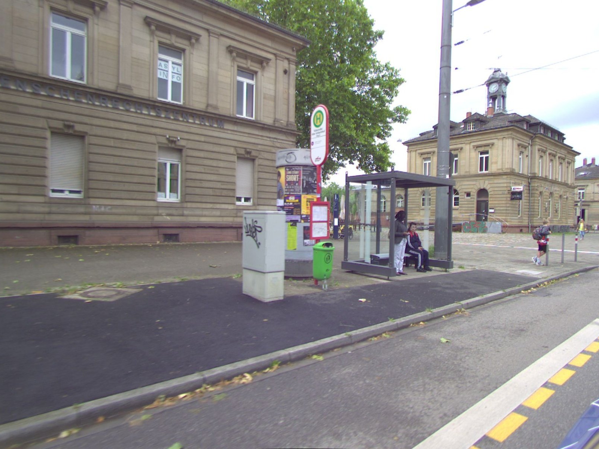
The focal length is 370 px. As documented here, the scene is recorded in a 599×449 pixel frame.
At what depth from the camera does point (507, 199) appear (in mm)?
36189

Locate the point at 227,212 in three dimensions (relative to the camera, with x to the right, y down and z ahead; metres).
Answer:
(-3.15, -0.50, 16.35)

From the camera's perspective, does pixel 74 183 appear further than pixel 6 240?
Yes

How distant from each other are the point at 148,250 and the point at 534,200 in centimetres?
4021

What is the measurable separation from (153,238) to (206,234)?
2192mm

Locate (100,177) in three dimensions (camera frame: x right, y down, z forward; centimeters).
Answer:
(-703, -161, 1320)

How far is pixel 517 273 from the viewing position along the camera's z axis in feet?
33.4

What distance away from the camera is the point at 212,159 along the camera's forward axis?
52.0ft

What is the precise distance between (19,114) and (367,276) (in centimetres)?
1174

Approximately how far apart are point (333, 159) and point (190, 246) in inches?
909

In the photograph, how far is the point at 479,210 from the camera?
38.7 metres

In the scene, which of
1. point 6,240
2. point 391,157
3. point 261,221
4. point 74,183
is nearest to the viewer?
point 261,221

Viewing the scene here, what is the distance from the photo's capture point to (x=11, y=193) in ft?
38.5

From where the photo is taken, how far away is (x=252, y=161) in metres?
17.4

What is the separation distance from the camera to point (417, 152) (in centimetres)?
4424

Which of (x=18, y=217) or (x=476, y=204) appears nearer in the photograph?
(x=18, y=217)

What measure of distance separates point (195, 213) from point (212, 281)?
27.1 ft

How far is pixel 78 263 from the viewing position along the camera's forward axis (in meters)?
9.19

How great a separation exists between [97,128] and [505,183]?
118ft

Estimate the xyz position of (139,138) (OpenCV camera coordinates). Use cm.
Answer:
(-600, -310, 1399)

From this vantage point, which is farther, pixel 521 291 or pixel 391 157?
pixel 391 157

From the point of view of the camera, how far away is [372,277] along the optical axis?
8727mm

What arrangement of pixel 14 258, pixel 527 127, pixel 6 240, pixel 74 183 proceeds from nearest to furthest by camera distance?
1. pixel 14 258
2. pixel 6 240
3. pixel 74 183
4. pixel 527 127
